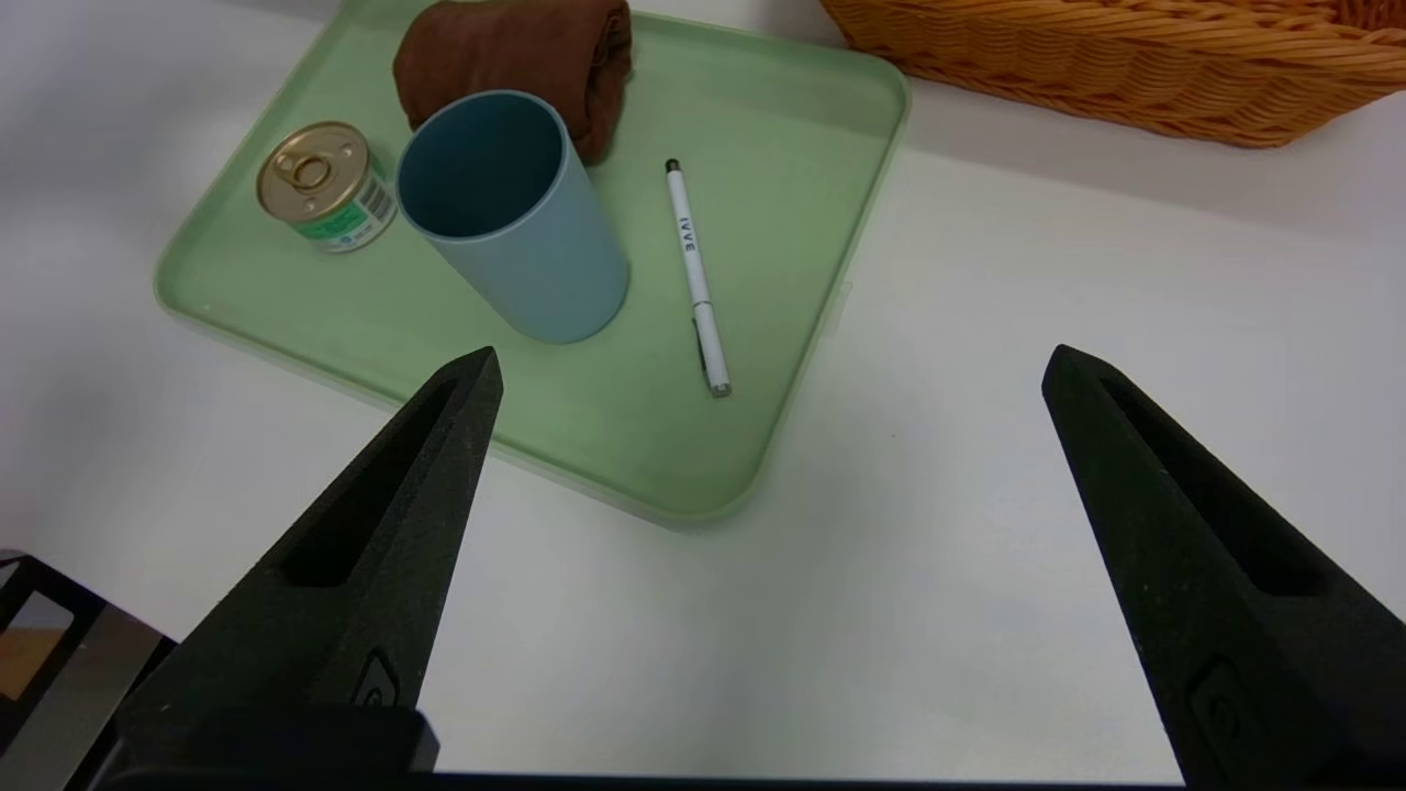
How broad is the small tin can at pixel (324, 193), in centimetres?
6 centimetres.
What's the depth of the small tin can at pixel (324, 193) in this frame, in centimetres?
38 centimetres.
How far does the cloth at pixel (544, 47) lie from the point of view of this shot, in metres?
0.35 metres.
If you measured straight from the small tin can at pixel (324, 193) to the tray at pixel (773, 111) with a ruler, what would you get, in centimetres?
24 centimetres.
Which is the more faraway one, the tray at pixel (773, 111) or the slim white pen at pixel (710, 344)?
The tray.
